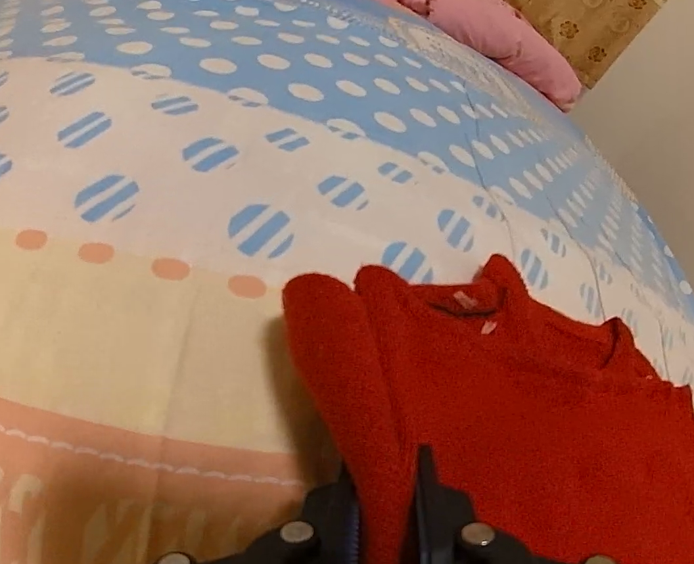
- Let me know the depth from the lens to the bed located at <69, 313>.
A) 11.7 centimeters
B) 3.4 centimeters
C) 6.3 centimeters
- A) 11.7 centimeters
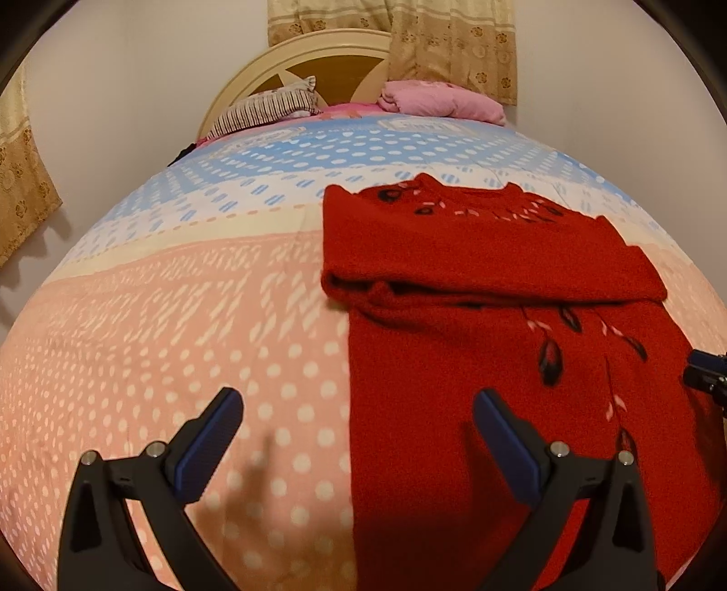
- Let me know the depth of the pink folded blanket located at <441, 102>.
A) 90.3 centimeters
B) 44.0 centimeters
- A) 90.3 centimeters
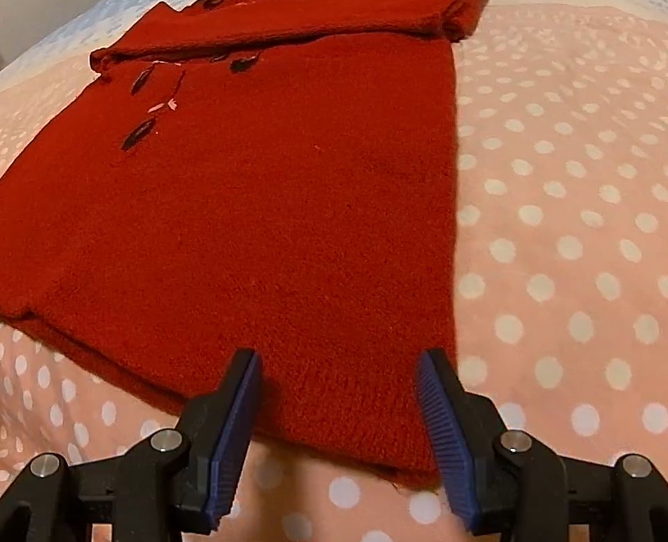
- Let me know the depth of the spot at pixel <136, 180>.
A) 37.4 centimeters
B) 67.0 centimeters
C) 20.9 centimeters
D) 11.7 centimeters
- C) 20.9 centimeters
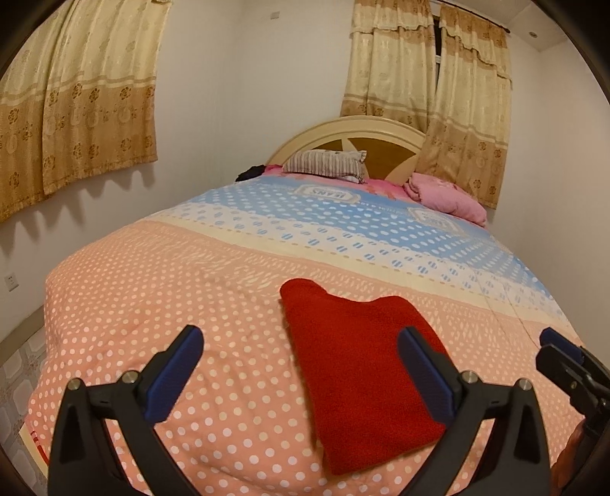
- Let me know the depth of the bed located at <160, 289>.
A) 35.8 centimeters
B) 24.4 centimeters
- A) 35.8 centimeters
